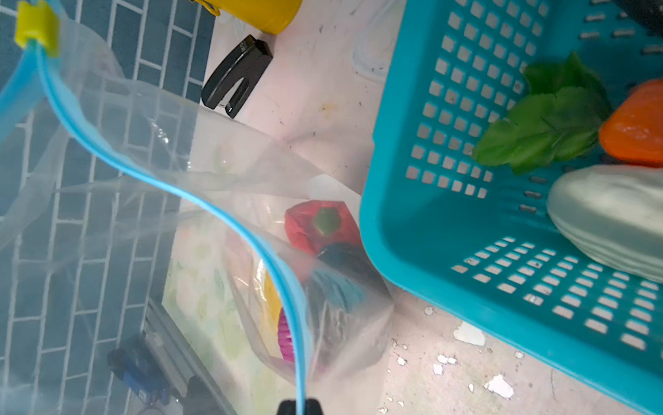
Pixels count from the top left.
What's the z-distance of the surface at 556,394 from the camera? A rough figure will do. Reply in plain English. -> Depth: 0.22 meters.
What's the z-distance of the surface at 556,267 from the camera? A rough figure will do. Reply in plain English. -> Depth: 0.19 meters.
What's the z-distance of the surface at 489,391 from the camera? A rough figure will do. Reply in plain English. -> Depth: 0.24 meters.
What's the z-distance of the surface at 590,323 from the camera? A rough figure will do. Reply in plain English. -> Depth: 0.14 meters.
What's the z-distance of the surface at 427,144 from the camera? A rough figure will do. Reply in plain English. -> Depth: 0.20 meters.
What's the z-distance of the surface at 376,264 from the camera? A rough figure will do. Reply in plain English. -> Depth: 0.18 meters.
